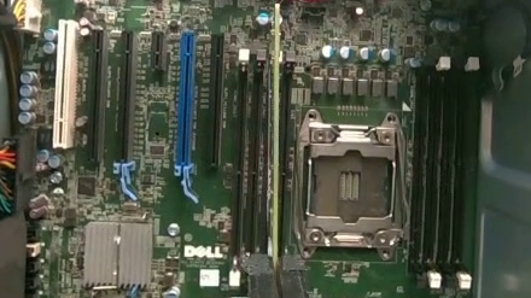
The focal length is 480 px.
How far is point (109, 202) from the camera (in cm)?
33.0
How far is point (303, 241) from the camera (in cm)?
32.9
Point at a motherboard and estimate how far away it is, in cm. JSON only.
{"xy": [151, 92], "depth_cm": 33.2}
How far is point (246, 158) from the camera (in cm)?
33.1
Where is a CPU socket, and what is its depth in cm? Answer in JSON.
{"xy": [350, 174], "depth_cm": 33.2}
